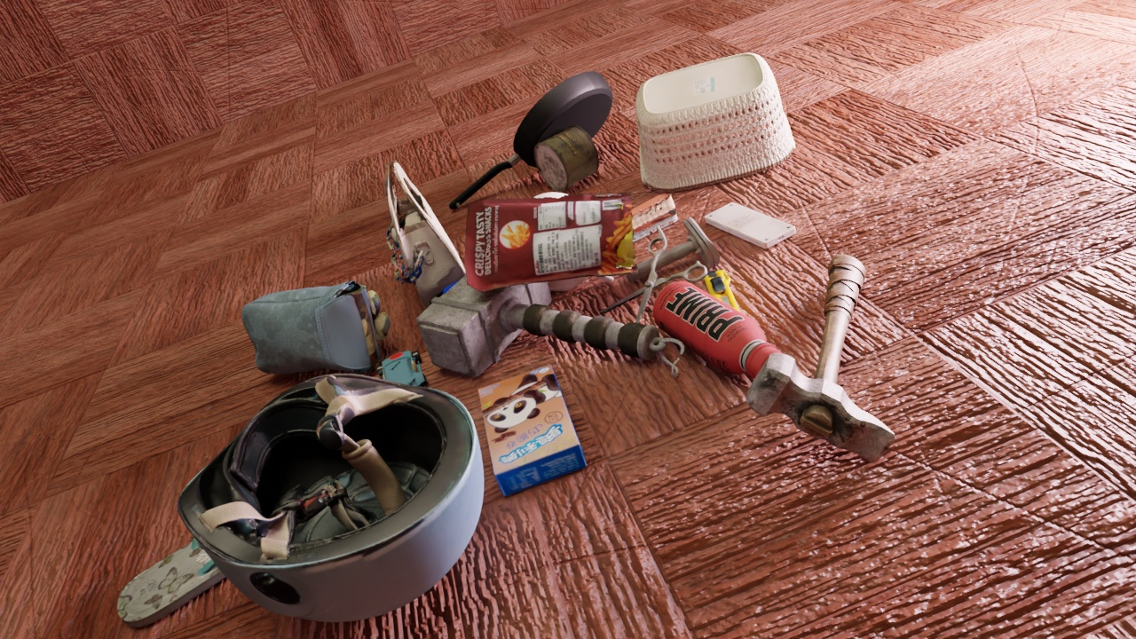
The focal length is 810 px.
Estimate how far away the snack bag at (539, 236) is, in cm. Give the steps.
Edges: (465, 246), (632, 235)
True size ≈ 20.3 cm
Size in pixels = √((632 − 465)² + (246 − 235)²) = 167 px
Distance = focal length × true size / size in pixels = 810 × 20.3 / 167 = 98.5 cm
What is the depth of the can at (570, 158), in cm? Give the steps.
Edges: (539, 173), (595, 145)
True size ≈ 10.6 cm
Size in pixels = √((595 − 539)² + (173 − 145)²) = 63 px
Distance = focal length × true size / size in pixels = 810 × 10.6 / 63 = 136.3 cm
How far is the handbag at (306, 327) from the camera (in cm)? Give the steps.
Edges: (247, 335), (388, 315)
True size ≈ 19.1 cm
Size in pixels = √((388 − 247)² + (335 − 315)²) = 142 px
Distance = focal length × true size / size in pixels = 810 × 19.1 / 142 = 109.0 cm
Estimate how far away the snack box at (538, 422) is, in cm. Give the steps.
Edges: (508, 378), (544, 482)
True size ≈ 11.4 cm
Size in pixels = √((544 − 508)² + (482 − 378)²) = 110 px
Distance = focal length × true size / size in pixels = 810 × 11.4 / 110 = 83.9 cm
